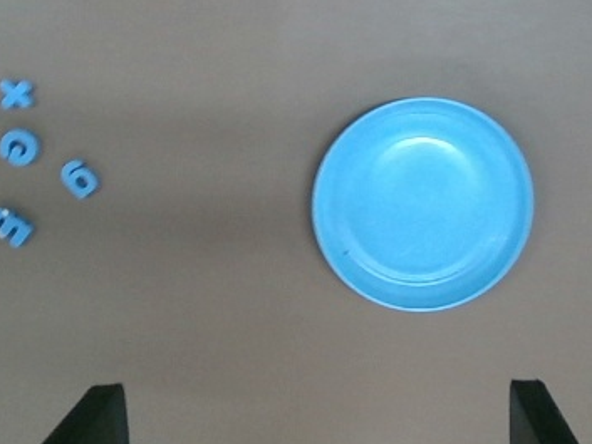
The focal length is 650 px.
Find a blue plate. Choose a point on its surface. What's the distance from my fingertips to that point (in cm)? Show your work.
Where the fingertips would meet: at (318, 393), depth ≈ 16.4 cm
Blue plate: at (421, 191), depth ≈ 60.3 cm
Ahead = object depth - fingertip depth = 60.3 - 16.4 = 43.9 cm
Right of the fingertips ≈ 6.7 cm
Down from the fingertips ≈ -2.7 cm
Distance = sqrt(ahead^2 + right^2 + down^2) = sqrt(43.9^2 + 6.7^2 + (-2.7)^2) = 44.5 cm
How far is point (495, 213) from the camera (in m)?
0.606
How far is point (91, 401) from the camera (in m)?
0.139
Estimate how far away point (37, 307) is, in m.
0.609
